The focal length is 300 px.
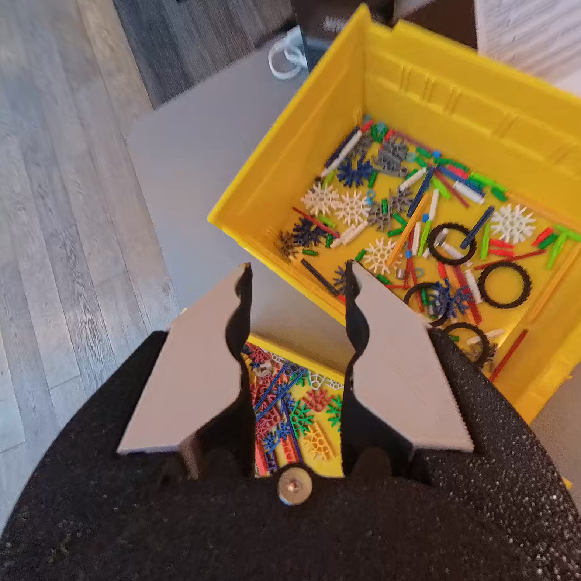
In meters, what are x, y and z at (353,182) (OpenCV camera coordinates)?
(0.069, -0.116, 0.323)

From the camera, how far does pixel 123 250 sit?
49.01 inches

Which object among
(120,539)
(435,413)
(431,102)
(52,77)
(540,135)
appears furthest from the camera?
(52,77)

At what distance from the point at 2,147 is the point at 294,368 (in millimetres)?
1952

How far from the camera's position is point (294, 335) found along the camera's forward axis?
320mm

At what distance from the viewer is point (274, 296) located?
1.088 ft

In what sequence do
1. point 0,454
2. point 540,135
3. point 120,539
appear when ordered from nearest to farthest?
point 120,539, point 540,135, point 0,454

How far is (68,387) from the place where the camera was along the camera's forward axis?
4.021 ft

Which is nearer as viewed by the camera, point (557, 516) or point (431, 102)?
point (557, 516)

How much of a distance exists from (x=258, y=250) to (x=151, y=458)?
0.631ft

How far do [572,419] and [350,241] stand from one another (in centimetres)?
25.6

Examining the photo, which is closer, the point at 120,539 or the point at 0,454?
the point at 120,539

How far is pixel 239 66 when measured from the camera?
38.5cm

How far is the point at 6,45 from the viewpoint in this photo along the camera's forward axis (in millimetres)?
1582

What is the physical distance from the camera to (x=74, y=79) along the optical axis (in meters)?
1.43

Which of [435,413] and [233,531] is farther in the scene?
[435,413]

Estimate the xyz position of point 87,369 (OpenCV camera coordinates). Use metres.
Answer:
(-0.800, 0.318, 1.213)

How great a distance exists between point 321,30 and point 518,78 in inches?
7.57

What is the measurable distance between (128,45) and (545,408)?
1.88 meters

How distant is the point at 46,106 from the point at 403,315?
1980 mm

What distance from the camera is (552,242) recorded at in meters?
0.27

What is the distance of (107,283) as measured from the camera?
4.076ft

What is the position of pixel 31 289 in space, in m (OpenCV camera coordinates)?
(-1.108, 0.000, 1.333)
